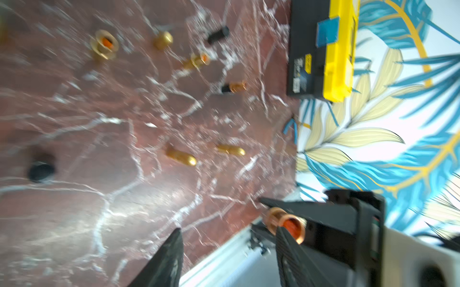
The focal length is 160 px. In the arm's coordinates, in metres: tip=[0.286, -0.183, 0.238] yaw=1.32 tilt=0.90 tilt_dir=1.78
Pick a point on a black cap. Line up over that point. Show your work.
Black cap: at (42, 170)
Where the gripper would land: (120, 167)
Gap right in the image: about -0.074 m
Gap up in the image: about 0.020 m
Image right, in the arm's axes = (cos(yaw), sin(yaw)) = (cos(1.32), sin(1.32)) = (0.248, 0.969)
Image up, in the arm's axes = (-sin(yaw), cos(yaw)) = (-0.969, 0.248)
Move = gap right * image right + gap up * image up = -0.074 * (0.248, 0.969) + 0.020 * (-0.969, 0.248) = (-0.038, -0.067) m
Goal = tip + move = (0.286, -0.183) + (-0.038, -0.067) = (0.248, -0.250) m
Length of the move = sqrt((-0.038)^2 + (-0.067)^2) = 0.077 m
Lined up to begin with (within 0.02 m)? 0.077 >= 0.02, so no
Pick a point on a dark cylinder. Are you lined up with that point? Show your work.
Dark cylinder: at (222, 33)
Where the gripper would land: (120, 167)
Gap right in the image: about 0.168 m
Gap up in the image: about 0.221 m
Image right, in the arm's axes = (cos(yaw), sin(yaw)) = (cos(1.32), sin(1.32)) = (0.248, 0.969)
Image up, in the arm's axes = (-sin(yaw), cos(yaw)) = (-0.969, 0.248)
Move = gap right * image right + gap up * image up = 0.168 * (0.248, 0.969) + 0.221 * (-0.969, 0.248) = (-0.172, 0.218) m
Goal = tip + move = (0.286, -0.183) + (-0.172, 0.218) = (0.114, 0.035) m
Length of the move = sqrt((-0.172)^2 + 0.218^2) = 0.278 m
Lined up (within 0.02 m)? 0.278 >= 0.02, so no
